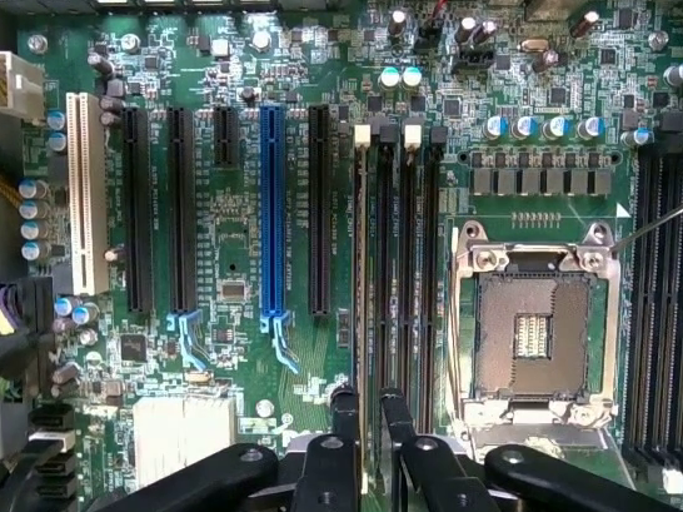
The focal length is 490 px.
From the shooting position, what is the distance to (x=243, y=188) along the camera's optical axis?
220 millimetres

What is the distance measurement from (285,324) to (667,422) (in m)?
0.180

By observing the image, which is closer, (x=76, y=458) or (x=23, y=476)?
(x=23, y=476)

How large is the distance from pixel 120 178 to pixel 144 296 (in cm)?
5.4

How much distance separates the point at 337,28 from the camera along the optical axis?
216 millimetres

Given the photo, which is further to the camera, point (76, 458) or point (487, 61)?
point (76, 458)

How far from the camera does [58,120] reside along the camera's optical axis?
0.690ft

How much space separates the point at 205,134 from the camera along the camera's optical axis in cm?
21.9

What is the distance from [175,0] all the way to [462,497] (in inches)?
8.38

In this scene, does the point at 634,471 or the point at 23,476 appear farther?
the point at 634,471

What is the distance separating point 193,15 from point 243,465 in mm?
195

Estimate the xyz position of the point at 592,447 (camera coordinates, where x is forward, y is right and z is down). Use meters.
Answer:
(0.212, 0.108, 0.083)

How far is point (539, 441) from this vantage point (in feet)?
0.716

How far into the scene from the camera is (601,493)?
0.088m

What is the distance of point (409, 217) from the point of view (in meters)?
0.218

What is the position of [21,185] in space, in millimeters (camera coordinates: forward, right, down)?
(211, -140, -31)

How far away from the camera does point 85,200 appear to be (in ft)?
0.675

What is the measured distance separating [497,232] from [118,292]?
174 mm

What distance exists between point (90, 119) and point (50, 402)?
0.436 feet

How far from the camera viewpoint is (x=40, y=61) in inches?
8.50

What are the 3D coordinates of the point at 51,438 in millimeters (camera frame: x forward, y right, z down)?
(220, -134, 84)
